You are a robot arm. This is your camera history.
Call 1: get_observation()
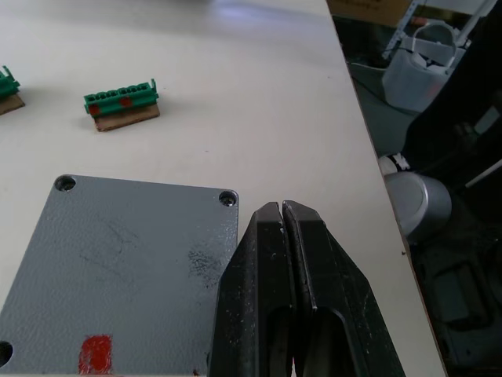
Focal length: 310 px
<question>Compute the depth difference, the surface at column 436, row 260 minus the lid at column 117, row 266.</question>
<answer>21.7 centimeters.</answer>
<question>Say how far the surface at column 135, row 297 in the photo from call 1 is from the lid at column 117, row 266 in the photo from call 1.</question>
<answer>1.2 centimeters.</answer>
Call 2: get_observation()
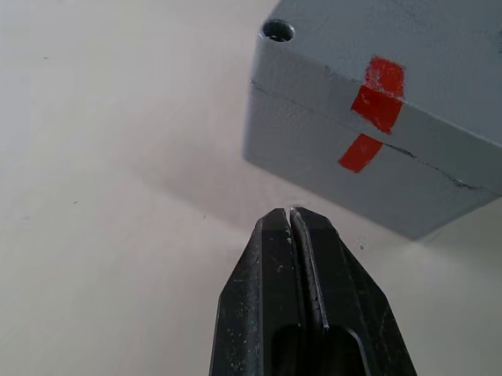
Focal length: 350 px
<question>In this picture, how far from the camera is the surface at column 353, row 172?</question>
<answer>11.2 centimeters.</answer>
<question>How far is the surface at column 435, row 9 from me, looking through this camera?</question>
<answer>10.0 centimeters.</answer>
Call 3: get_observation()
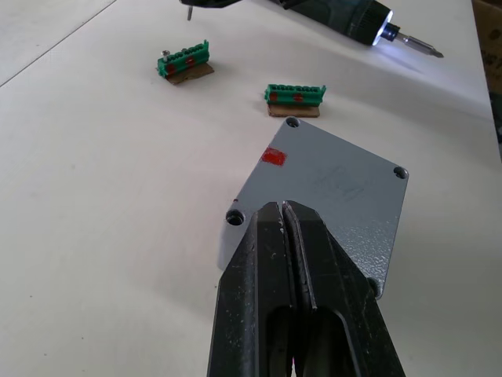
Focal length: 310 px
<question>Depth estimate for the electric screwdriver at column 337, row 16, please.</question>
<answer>31.9 centimeters.</answer>
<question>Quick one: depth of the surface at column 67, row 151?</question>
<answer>20.4 centimeters.</answer>
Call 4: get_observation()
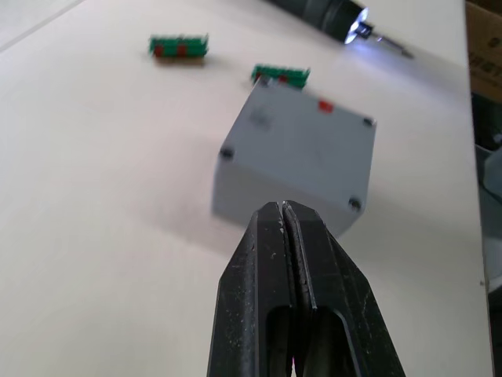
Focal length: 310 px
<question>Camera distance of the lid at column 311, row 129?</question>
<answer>17.6 centimeters.</answer>
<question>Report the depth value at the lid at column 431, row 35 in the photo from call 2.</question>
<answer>9.4 centimeters.</answer>
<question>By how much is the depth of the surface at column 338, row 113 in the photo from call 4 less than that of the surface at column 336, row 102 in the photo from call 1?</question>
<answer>8.0 centimeters.</answer>
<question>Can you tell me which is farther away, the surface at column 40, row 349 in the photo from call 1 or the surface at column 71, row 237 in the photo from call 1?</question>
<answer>The surface at column 71, row 237 in the photo from call 1.</answer>
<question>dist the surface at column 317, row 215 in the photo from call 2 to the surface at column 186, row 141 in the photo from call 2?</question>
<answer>6.7 centimeters.</answer>
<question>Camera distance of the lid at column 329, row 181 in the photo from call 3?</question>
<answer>14.6 centimeters.</answer>
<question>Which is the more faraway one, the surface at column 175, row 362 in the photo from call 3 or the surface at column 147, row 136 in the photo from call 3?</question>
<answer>The surface at column 147, row 136 in the photo from call 3.</answer>
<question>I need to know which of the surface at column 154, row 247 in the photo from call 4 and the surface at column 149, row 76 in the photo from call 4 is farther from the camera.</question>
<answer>The surface at column 149, row 76 in the photo from call 4.</answer>
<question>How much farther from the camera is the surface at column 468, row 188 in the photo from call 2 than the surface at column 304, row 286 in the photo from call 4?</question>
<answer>3.5 centimeters.</answer>
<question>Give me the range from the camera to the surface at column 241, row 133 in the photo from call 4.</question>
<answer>16.4 centimeters.</answer>
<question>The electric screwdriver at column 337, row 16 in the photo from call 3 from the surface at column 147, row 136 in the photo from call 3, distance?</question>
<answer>23.7 centimeters.</answer>
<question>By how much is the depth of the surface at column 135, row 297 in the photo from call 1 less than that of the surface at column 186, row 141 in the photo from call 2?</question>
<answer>3.9 centimeters.</answer>
